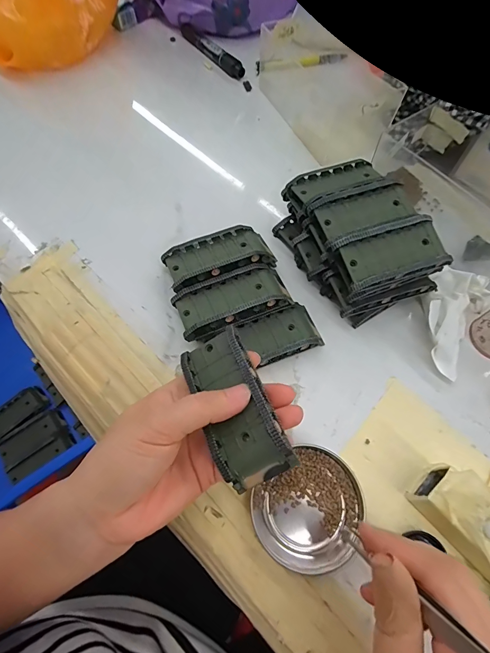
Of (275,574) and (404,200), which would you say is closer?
(275,574)

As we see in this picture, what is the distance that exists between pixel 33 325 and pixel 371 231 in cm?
30.0

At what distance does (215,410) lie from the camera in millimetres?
198

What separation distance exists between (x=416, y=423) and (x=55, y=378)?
0.30 meters

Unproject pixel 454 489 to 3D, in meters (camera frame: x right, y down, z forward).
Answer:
(0.136, 0.106, 0.222)

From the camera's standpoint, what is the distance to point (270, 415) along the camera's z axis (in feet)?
0.65

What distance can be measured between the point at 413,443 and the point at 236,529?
15.1cm

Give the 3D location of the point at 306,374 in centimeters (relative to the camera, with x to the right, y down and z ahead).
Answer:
(5.2, 4.1, 29.2)

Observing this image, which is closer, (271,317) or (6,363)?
(271,317)

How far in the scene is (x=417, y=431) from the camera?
10.79 inches

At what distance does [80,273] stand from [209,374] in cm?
18.8

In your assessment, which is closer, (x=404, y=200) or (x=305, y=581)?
(x=305, y=581)

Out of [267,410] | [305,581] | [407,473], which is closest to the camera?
[267,410]

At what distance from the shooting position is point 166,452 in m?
0.19

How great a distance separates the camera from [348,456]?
10.37 inches

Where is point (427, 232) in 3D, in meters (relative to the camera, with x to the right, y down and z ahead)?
(0.151, -0.078, 0.282)

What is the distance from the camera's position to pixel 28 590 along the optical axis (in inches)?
8.37

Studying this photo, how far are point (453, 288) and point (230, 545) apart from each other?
0.29 meters

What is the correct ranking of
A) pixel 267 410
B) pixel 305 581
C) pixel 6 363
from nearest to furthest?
1. pixel 267 410
2. pixel 305 581
3. pixel 6 363

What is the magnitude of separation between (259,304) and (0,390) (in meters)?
0.69

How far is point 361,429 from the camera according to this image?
0.896 feet

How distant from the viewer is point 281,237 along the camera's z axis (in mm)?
350

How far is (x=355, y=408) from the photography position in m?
0.28
